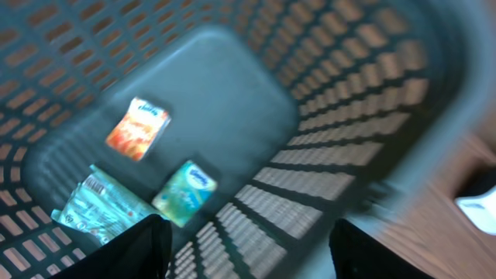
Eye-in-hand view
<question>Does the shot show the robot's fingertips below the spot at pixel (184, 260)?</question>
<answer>No.</answer>
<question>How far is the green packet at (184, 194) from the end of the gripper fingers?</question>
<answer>25.6cm.</answer>
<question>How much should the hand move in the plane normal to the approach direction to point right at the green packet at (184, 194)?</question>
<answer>8.5cm to the left, then 13.9cm down.</answer>
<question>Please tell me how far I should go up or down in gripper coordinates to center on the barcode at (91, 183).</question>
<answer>12.1cm down.</answer>
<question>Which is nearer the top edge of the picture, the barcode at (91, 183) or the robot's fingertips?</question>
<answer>The barcode at (91, 183).</answer>
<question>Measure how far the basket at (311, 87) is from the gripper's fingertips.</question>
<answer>29.2cm.</answer>
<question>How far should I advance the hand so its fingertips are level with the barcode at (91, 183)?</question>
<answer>19.6cm.</answer>
